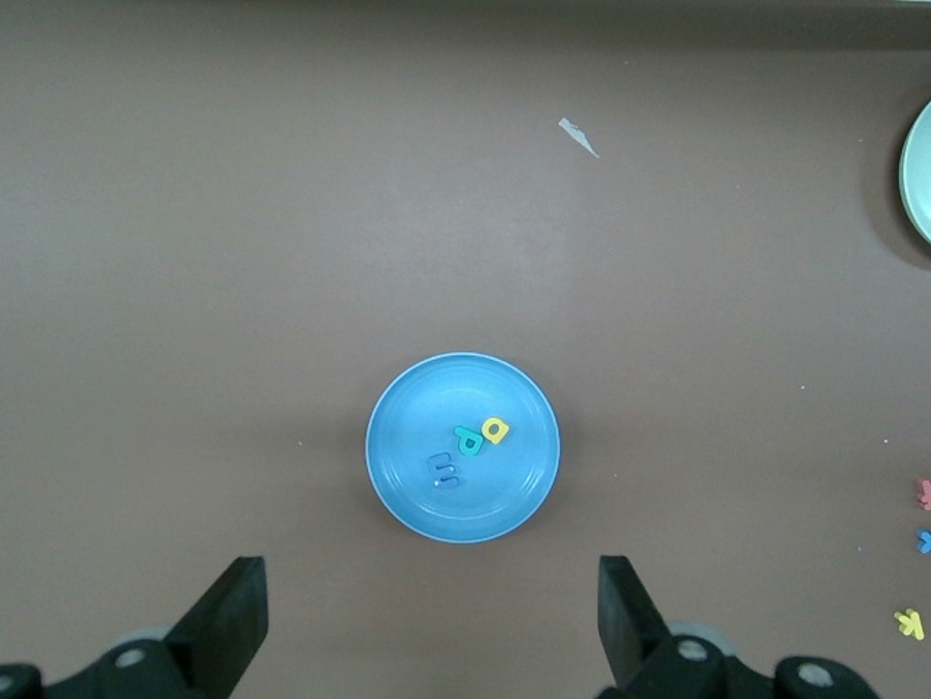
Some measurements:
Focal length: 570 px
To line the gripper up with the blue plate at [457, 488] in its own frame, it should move 0.4 cm left and 11.3 cm down.
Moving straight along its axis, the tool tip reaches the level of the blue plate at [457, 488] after 41.7 cm.
